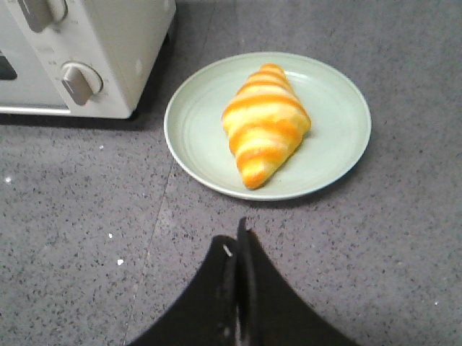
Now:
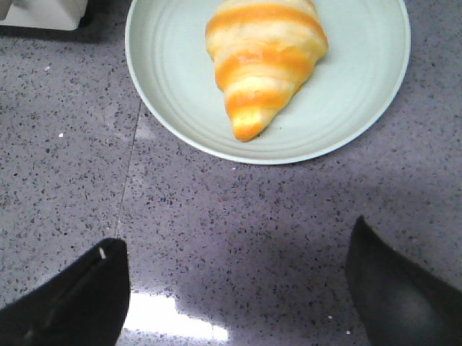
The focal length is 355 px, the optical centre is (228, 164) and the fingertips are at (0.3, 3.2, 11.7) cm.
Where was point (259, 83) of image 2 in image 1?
[262, 143]
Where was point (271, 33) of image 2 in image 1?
[269, 110]
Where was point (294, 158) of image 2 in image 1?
[292, 194]
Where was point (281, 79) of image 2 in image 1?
[277, 141]
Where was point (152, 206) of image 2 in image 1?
[177, 241]
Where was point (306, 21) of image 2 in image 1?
[293, 104]
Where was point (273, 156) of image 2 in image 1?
[275, 194]
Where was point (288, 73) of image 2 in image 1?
[282, 137]
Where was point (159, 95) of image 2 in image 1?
[187, 159]
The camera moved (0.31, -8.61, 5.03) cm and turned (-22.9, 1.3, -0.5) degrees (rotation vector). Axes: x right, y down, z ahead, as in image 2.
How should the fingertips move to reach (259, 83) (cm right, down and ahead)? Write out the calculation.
In image 1: (262, 143)
Lens distortion: small
Corrected for the turn = (262, 143) rotated by (22.9, -1.3, 0.5) degrees = (258, -11)
Disparity in y = -11 − 83 = -94 px
Pixels from centre = -11 − 164 = -175 px
Depth = (focal length × move down − pixels from centre × move ahead) ÷ disparity = (355 × (-8.61) − (-175) × 5.03) ÷ (-94) = (-3056.55 − (-880.25)) ÷ (-94) = -2176.3 ÷ (-94) = 23.2 cm
Right of the camera = (x − centre x) × depth ÷ focal length = (259 − 228) × 23.2 ÷ 355 = 2.0 cm
Down from the camera = (y − centre y) × depth ÷ focal length = (83 − 164) × 23.2 ÷ 355 = -5.3 cm
Offset = (right, down, depth) − fingertips = (2.0, -5.3, 23.2) − (0.3, 3.2, 11.7) = (1.7, -8.5, 11.5) cm
Between the fingers? no
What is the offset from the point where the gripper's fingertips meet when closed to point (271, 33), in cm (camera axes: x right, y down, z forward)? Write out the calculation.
In image 1: (269, 110)
Lens distortion: small
Corrected for the turn = (269, 110) rotated by (22.9, -1.3, 0.5) degrees = (268, -53)
Disparity in y = -53 − 33 = -86 px
Pixels from centre = -53 − 164 = -217 px
Depth = (focal length × move down − pixels from centre × move ahead) ÷ disparity = (355 × (-8.61) − (-217) × 5.03) ÷ (-86) = (-3056.55 − (-1091.51)) ÷ (-86) = -1965.04 ÷ (-86) = 22.8 cm
Right of the camera = (x − centre x) × depth ÷ focal length = (271 − 228) × 22.8 ÷ 355 = 2.8 cm
Down from the camera = (y − centre y) × depth ÷ focal length = (33 − 164) × 22.8 ÷ 355 = -8.4 cm
Offset = (right, down, depth) − fingertips = (2.8, -8.4, 22.8) − (0.3, 3.2, 11.7) = (2.5, -11.6, 11.1) cm
Between the fingers? no
